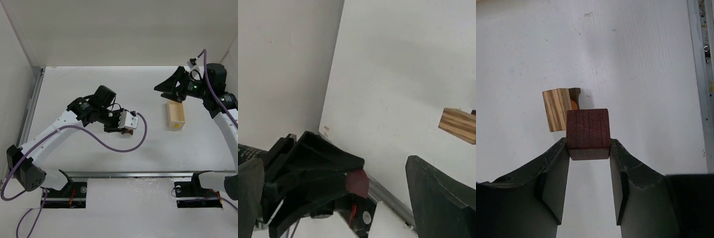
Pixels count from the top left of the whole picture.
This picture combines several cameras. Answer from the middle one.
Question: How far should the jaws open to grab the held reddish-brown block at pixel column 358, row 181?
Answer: Around 2.7 cm, I'd say.

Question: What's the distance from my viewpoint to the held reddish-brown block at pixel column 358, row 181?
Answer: Approximately 33.3 cm.

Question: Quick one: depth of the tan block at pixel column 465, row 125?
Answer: 35.9 cm.

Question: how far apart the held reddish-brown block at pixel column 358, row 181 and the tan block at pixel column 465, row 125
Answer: My estimate is 15.2 cm.

